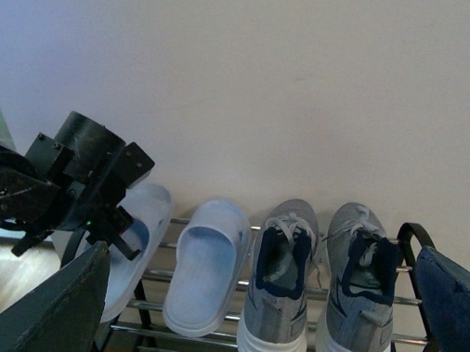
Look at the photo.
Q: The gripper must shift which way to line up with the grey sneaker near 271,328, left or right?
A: With the gripper as reference, the grey sneaker near 271,328 sits to the right.
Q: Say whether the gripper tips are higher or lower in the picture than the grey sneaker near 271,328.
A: The gripper tips are higher in the picture.
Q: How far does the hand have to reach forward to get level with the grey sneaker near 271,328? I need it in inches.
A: The fingertips would draw even with the grey sneaker near 271,328 after a forward move of 7.2 in.
